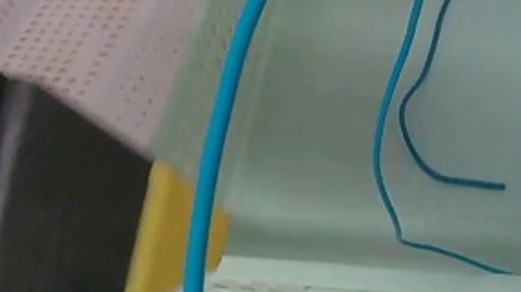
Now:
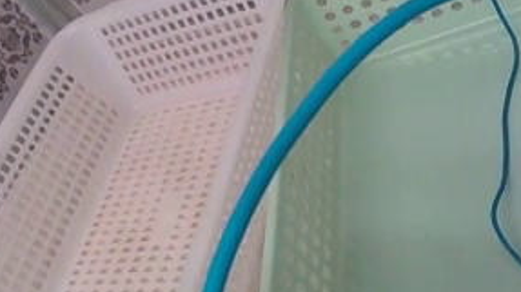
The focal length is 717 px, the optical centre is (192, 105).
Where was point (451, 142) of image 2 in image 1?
[382, 30]
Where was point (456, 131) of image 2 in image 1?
[391, 20]
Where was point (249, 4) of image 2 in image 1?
out of view
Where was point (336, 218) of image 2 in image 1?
[253, 84]
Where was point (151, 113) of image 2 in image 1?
out of view
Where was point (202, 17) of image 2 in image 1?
out of view
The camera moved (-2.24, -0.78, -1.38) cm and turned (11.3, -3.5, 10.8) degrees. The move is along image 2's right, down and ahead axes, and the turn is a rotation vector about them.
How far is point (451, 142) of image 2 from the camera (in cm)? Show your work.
Match in image 1: (382, 30)
Lens distortion: small
Without the rotation = (382, 30) rotated by (-11.3, 3.5, -10.8) degrees = (424, 132)
Shift in x = 424 - 451 = -27 px
Pixels from centre = 424 - 192 = 232 px
Depth = (focal length * move right - pixels from centre * move ahead) / shift = (717 * (-2.24) - 232 * (-1.38)) / (-27) = (-1606.08 - (-320.16)) / (-27) = -1285.92 / (-27) = 47.6 cm
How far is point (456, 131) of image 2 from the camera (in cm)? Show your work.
Match in image 1: (391, 20)
Lens distortion: small
Without the rotation = (391, 20) rotated by (-11.3, 3.5, -10.8) degrees = (430, 121)
Shift in x = 430 - 456 = -26 px
Pixels from centre = 430 - 192 = 238 px
Depth = (focal length * move right - pixels from centre * move ahead) / shift = (717 * (-2.24) - 238 * (-1.38)) / (-26) = (-1606.08 - (-328.44)) / (-26) = -1277.64 / (-26) = 49.1 cm
